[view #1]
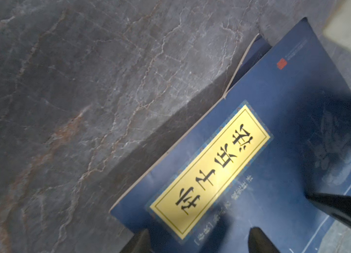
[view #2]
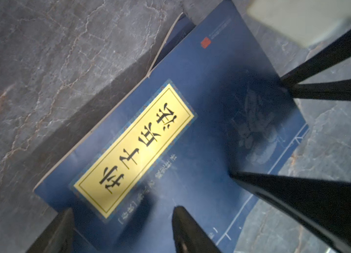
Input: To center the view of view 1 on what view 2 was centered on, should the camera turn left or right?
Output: right
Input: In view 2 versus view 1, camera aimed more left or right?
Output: right
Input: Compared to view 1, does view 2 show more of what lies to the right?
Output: yes
